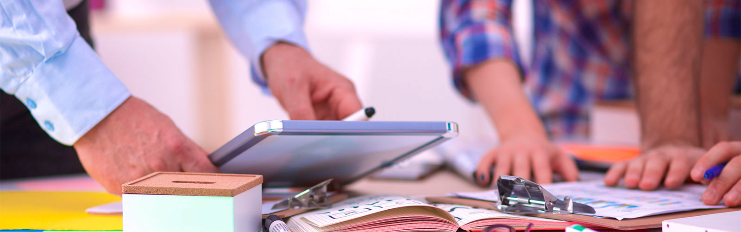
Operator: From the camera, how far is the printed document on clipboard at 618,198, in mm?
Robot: 670 mm
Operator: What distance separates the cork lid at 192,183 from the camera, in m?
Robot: 0.555 m
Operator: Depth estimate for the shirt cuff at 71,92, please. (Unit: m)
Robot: 0.668 m
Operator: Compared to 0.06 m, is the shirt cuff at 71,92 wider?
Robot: yes
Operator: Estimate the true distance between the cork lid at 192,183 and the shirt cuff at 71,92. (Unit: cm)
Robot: 20.8 cm
